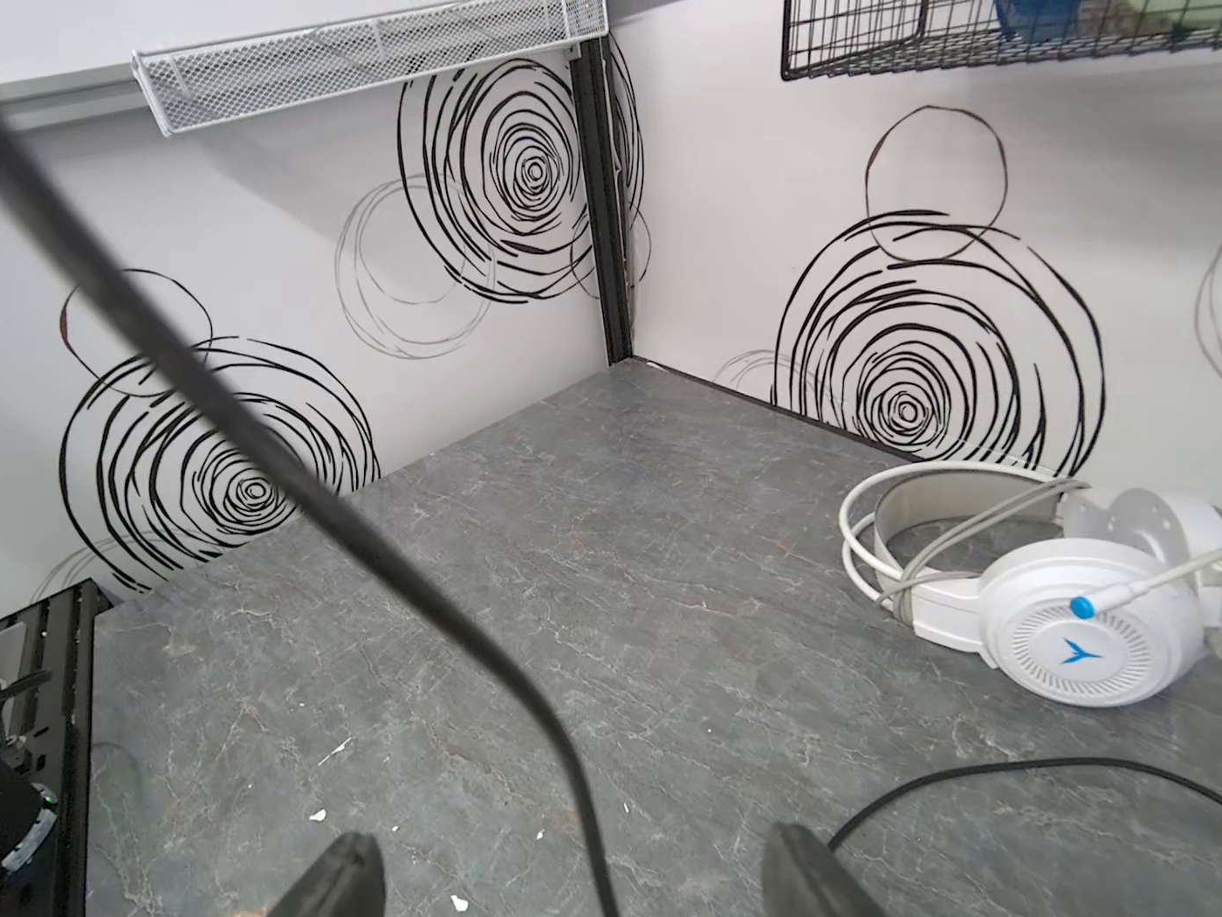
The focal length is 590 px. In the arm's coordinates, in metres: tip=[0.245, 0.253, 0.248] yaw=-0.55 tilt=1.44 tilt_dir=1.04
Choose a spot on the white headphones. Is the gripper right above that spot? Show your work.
White headphones: at (1092, 613)
Going straight down, the gripper lands: below the picture
Gap right in the picture ≈ 0.215 m
Gap up in the picture ≈ 0.134 m
Picture right, in the arm's axes = (cos(yaw), sin(yaw)) = (cos(-0.55), sin(-0.55)) = (0.853, -0.523)
Picture up, in the arm's axes = (-sin(yaw), cos(yaw)) = (0.523, 0.853)
Move = gap right × picture right + gap up × picture up = 0.215 × (0.853, -0.523) + 0.134 × (0.523, 0.853) = (0.253, 0.002) m
Target = tip + move = (0.245, 0.253) + (0.253, 0.002) = (0.498, 0.255) m
Length of the move = √(0.253² + 0.002²) = 0.253 m
Lined up (within 0.02 m)? 0.253 ≥ 0.02, so no
